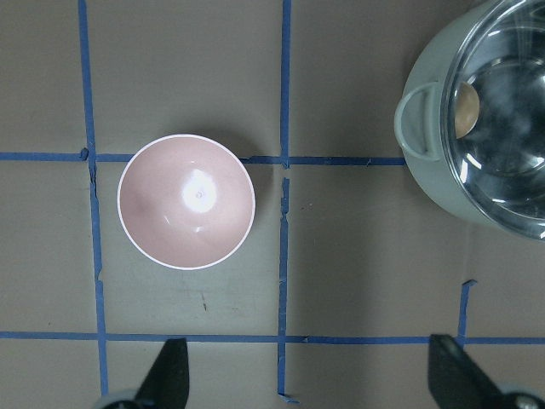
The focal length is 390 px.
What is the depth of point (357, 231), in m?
0.501
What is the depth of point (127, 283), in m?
0.512
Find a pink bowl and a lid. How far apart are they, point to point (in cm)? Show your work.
Pink bowl: pixel (186, 199), depth ≈ 48.8 cm
Lid: pixel (492, 102), depth ≈ 44.4 cm
Difference across the image ≈ 37.3 cm
Depth difference = 48.8 - 44.4 = 4.4 cm
Total distance = sqrt(difference across the image^2 + depth difference^2) = sqrt(37.3^2 + 4.4^2) = 37.6 cm
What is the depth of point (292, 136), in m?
0.481
